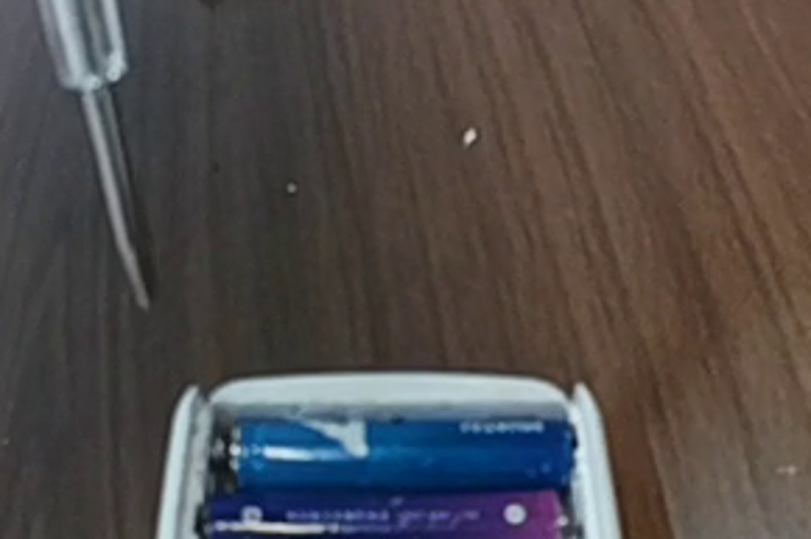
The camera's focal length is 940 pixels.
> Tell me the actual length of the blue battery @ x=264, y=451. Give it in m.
0.044 meters
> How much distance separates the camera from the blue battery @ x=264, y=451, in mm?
113 millimeters
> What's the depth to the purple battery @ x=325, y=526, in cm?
10.6 centimeters
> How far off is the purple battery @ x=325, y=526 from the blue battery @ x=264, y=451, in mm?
13 millimeters
